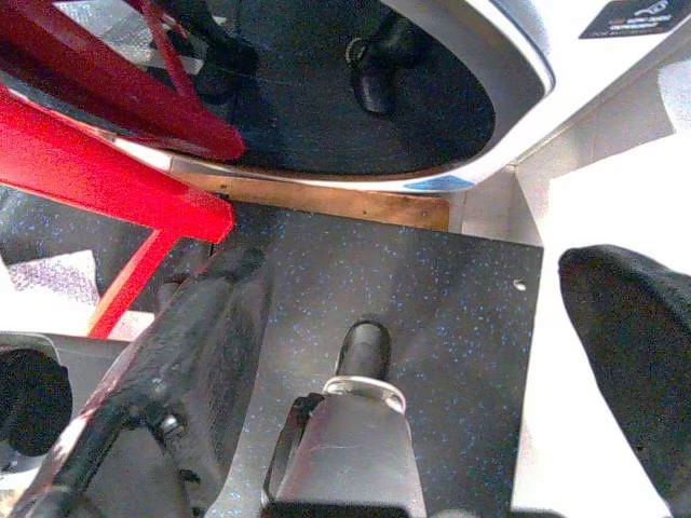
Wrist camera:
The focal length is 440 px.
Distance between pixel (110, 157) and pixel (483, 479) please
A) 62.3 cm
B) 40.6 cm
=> A
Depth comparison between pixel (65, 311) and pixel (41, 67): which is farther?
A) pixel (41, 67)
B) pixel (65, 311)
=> B
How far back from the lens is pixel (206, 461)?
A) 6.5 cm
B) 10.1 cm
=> A
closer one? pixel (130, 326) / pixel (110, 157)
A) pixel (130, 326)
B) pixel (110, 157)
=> B
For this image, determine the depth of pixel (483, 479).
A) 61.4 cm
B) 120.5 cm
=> A
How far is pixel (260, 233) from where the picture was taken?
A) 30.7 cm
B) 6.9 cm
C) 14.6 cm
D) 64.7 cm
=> D
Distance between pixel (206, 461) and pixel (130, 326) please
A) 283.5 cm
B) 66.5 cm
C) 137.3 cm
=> B
